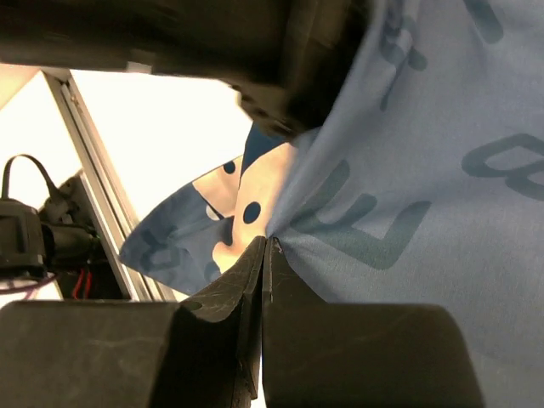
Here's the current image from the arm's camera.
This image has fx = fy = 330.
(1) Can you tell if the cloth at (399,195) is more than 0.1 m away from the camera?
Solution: Yes
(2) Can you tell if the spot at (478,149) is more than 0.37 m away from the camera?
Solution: No
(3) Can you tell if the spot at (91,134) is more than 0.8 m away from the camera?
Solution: No
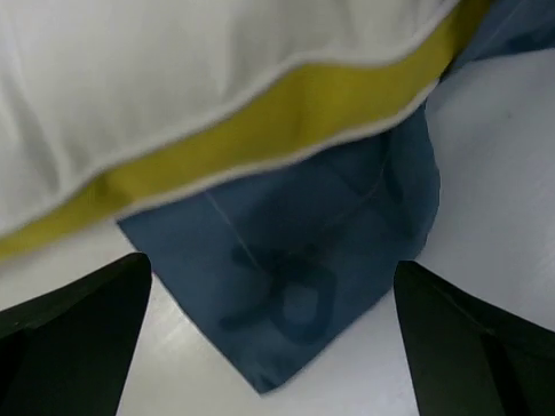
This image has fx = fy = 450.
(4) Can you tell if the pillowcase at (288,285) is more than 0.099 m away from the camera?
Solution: Yes
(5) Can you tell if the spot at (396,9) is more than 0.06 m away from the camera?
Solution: Yes
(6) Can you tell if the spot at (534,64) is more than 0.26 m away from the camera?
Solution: No
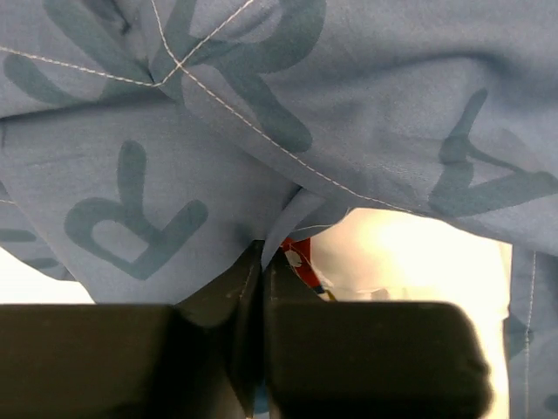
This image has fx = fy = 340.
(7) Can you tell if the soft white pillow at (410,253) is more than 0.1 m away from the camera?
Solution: Yes
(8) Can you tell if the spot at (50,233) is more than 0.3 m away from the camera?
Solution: No
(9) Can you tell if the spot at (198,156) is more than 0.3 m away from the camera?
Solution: No
